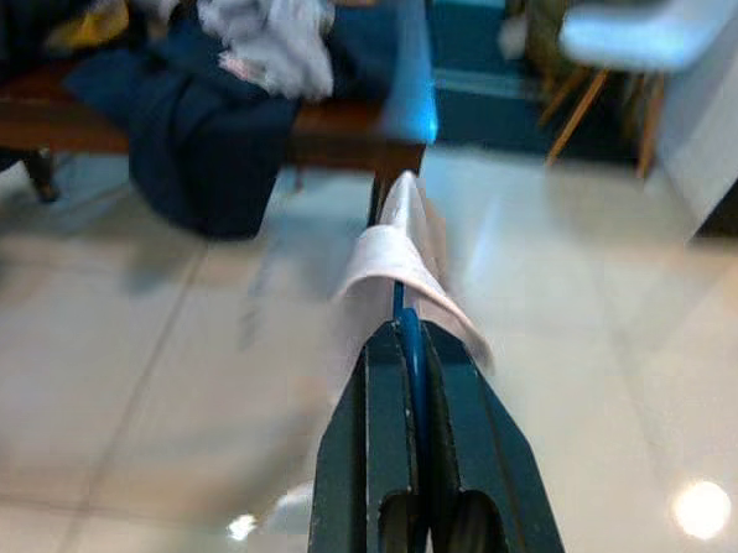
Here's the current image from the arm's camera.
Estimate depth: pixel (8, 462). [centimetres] Approximately 93.6 cm.
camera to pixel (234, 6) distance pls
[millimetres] Approximately 606 mm.
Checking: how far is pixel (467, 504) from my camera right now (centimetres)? Approximately 6.7 cm.
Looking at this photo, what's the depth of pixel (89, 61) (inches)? Approximately 23.2 in.
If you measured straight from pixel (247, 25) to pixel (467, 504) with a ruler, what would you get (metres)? Approximately 0.660 m.
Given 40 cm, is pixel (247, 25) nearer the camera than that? No.
